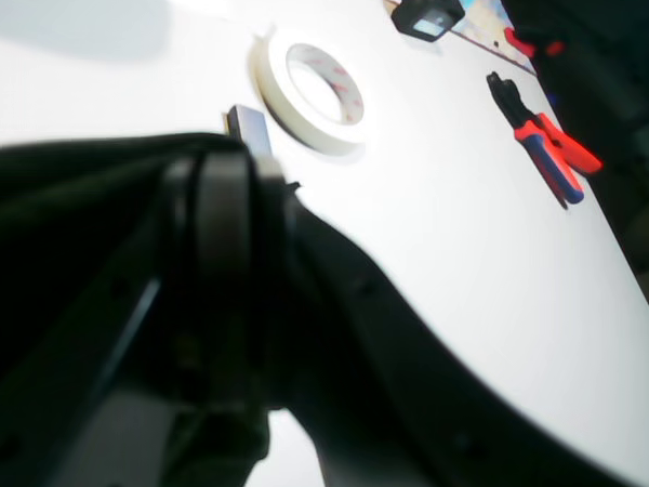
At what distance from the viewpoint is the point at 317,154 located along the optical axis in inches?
18.40

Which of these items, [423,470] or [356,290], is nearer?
[423,470]

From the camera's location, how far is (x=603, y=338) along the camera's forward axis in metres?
0.641

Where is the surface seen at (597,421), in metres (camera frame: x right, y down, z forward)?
(0.237, 0.157, 0.559)

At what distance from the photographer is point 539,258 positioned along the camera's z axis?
633mm

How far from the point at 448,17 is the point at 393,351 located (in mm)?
675

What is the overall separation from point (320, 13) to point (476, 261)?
27.4 centimetres

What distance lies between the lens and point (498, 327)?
0.523m

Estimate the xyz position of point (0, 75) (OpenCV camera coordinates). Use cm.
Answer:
(-18.0, -9.4, 30.9)

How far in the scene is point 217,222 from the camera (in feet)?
0.318

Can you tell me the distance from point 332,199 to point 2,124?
0.237m

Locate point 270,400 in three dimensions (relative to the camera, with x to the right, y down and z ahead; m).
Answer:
(-0.010, 0.028, 0.105)

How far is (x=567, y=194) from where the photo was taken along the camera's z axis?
2.391ft

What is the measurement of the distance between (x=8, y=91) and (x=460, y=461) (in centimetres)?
32.9

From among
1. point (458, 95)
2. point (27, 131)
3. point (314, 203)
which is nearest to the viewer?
point (27, 131)

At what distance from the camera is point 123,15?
0.393 metres

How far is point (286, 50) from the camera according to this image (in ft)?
1.551

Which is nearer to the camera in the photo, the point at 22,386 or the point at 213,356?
the point at 22,386

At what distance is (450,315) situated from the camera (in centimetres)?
48.4

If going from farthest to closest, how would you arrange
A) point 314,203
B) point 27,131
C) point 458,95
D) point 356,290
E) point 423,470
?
point 458,95 > point 314,203 > point 27,131 > point 356,290 > point 423,470

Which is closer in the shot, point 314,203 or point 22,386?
point 22,386

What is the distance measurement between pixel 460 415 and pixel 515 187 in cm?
63.9

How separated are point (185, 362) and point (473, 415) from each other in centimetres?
5.2
